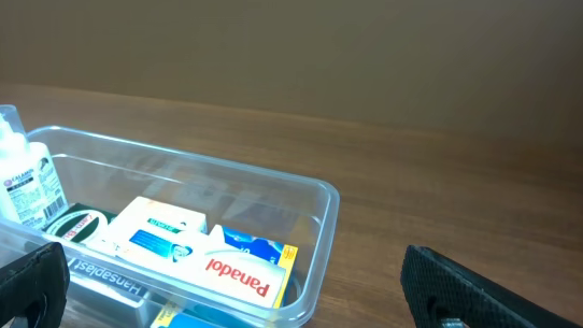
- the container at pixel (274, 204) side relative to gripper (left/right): right
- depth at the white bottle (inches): 12.1
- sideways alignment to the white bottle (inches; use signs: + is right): -7.9
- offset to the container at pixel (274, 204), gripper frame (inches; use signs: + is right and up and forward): [1.0, -4.6, 7.3]
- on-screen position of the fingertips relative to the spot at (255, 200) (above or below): below
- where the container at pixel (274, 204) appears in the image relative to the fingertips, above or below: above
